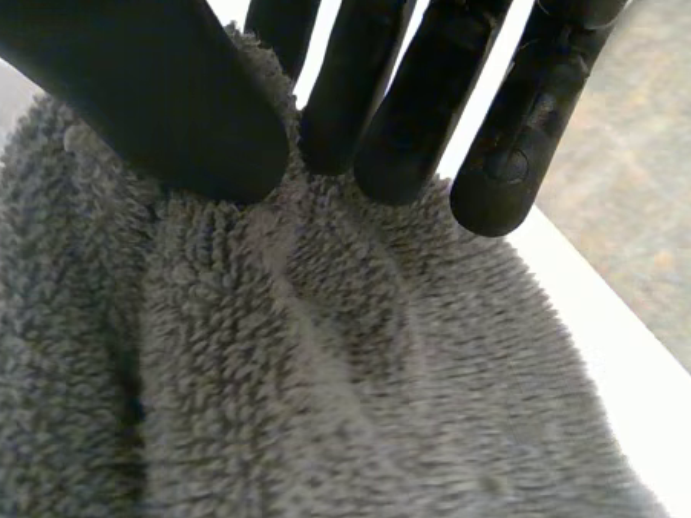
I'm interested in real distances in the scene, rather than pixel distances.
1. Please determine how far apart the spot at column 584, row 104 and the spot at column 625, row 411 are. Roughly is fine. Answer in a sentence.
The estimated distance from the spot at column 625, row 411 to the spot at column 584, row 104 is 48 cm.
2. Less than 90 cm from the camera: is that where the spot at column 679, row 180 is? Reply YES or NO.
YES
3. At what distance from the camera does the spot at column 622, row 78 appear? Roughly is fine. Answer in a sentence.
The camera is separated from the spot at column 622, row 78 by 78 cm.
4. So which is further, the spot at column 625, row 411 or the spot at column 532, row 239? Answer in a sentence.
As for the spot at column 625, row 411 and the spot at column 532, row 239, the farther away is the spot at column 532, row 239.
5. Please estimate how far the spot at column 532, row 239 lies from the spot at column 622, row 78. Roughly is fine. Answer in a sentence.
The distance separating the spot at column 532, row 239 and the spot at column 622, row 78 is roughly 27 cm.
